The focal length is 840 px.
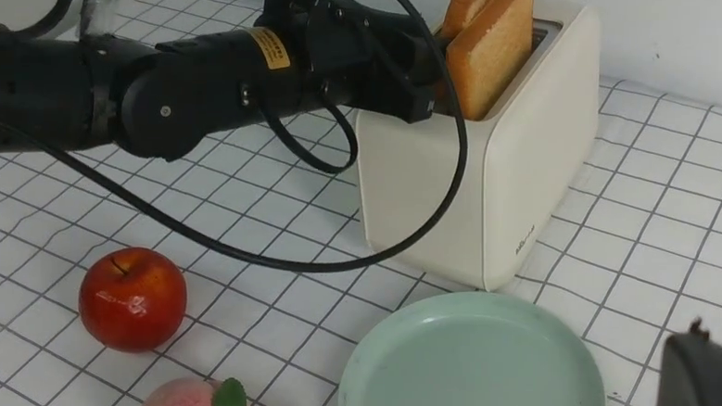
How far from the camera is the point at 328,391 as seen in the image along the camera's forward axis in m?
0.64

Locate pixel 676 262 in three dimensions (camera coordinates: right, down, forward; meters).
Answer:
(0.264, 0.050, 0.698)

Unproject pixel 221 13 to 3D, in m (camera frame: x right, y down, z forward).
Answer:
(-0.190, -0.260, 1.154)

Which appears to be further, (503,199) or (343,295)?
(343,295)

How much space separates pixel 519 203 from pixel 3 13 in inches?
32.37

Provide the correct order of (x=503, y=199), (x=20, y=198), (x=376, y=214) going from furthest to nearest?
(x=20, y=198)
(x=376, y=214)
(x=503, y=199)

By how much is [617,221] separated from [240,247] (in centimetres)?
34.4

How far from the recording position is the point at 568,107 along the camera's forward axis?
68.7cm

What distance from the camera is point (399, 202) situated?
651 millimetres

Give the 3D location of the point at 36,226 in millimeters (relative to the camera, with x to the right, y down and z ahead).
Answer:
(-322, 23, 850)

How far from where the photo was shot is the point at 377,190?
2.149 feet

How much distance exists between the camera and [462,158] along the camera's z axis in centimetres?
56.2

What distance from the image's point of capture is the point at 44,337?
2.394 feet

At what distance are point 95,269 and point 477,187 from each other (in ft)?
1.00

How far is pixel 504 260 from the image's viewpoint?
2.147 ft

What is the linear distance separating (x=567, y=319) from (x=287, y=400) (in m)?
0.23

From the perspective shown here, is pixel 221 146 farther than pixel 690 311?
Yes

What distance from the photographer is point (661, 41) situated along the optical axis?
846 millimetres

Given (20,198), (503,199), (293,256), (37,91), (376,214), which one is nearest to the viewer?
(37,91)

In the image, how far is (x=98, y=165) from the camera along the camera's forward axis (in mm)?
915

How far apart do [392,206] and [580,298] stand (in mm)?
173

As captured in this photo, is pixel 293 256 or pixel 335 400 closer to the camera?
pixel 335 400

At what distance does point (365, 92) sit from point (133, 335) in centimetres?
27.1
